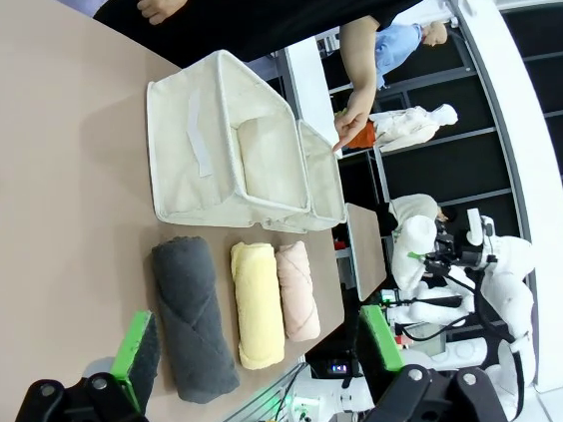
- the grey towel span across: 7.5 cm
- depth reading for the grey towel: 41.9 cm
